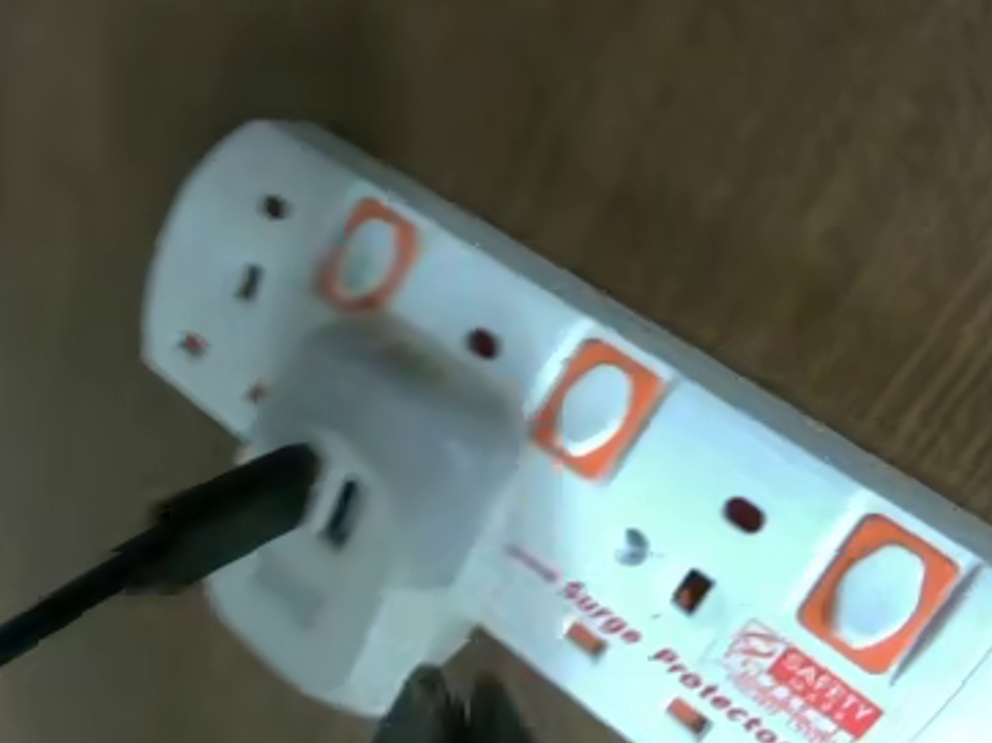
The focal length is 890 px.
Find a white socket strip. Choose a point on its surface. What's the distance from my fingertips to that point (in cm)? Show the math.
Where the fingertips would meet: pixel (465, 711), depth ≈ 9.5 cm
White socket strip: pixel (886, 687), depth ≈ 14.1 cm
Forward = object depth - fingertip depth = 14.1 - 9.5 = 4.6 cm
Right of the fingertips ≈ 6.7 cm
Down from the fingertips ≈ 1.3 cm
Straight-line distance = √(forward² + right² + down²) = √(4.6² + 6.7² + 1.3²) = 8.2 cm
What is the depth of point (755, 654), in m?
0.15
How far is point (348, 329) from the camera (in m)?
0.15
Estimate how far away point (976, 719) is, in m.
0.14
